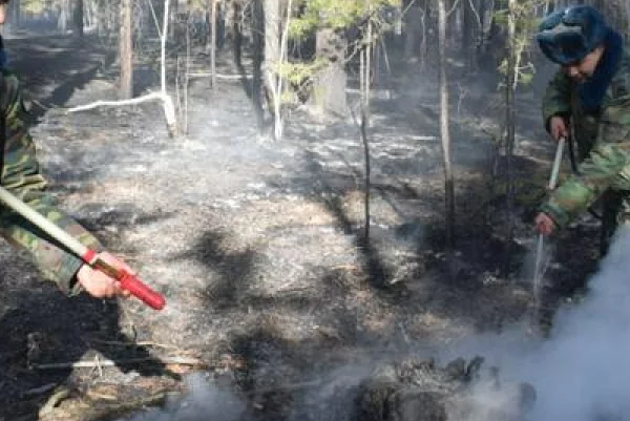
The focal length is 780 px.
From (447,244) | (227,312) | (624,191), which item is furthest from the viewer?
(447,244)

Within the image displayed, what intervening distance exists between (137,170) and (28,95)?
6.69 m

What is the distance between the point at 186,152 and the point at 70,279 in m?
10.2

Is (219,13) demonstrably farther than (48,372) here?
Yes

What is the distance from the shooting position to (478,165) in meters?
12.7

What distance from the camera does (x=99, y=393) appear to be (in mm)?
4968

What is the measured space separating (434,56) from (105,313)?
79.2 ft

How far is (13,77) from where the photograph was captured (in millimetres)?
2992

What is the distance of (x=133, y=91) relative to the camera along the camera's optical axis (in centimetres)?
1920

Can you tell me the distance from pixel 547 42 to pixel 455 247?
4.31 meters

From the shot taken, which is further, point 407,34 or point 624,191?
point 407,34

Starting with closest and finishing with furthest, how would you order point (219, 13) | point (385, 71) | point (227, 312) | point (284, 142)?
point (227, 312)
point (284, 142)
point (385, 71)
point (219, 13)

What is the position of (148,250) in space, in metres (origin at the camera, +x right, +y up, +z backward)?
(-1.72, -0.42, -8.01)

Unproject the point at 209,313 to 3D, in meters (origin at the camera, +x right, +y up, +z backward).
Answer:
(-0.90, -0.88, -6.62)

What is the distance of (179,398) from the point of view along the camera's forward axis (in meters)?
4.96

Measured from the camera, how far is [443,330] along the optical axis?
21.8 feet

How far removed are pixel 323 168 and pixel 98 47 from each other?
1949cm

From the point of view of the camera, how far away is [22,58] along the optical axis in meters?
22.7

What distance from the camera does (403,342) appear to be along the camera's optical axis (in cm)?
634

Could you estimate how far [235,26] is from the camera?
26557 millimetres

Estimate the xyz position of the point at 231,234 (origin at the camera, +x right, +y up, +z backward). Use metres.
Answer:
(-0.95, -0.28, -8.78)

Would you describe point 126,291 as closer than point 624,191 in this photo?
Yes

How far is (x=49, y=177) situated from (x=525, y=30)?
21.4 feet
